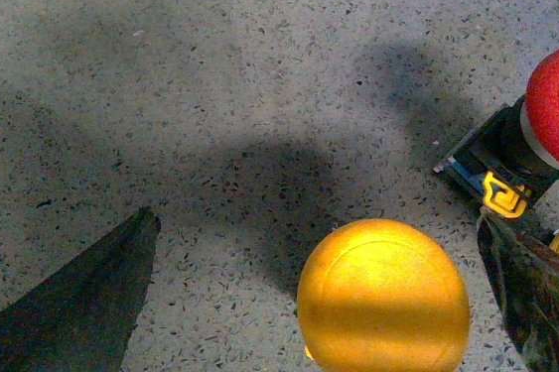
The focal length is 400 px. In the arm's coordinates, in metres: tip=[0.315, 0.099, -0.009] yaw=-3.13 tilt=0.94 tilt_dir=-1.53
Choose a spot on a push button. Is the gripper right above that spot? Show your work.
Push button: pixel (383, 293)
Where the gripper would land: (304, 257)
Gap right in the picture ~ 0.014 m
Gap up in the picture ~ -0.018 m
Picture right, in the arm's axes = (cos(yaw), sin(yaw)) = (cos(-3.13), sin(-3.13)) = (-1.000, -0.012)
Picture up, in the arm's axes = (-sin(yaw), cos(yaw)) = (0.012, -1.000)
Move = gap right * picture right + gap up * picture up = 0.014 * (-1.000, -0.012) + (-0.018) * (0.012, -1.000) = (-0.014, 0.018) m
Target = tip + move = (0.315, 0.099) + (-0.014, 0.018) = (0.301, 0.117) m
Length of the move = sqrt((-0.014)**2 + 0.018**2) = 0.023 m
Lined up (within 0.02 m)? 0.023 >= 0.02, so no
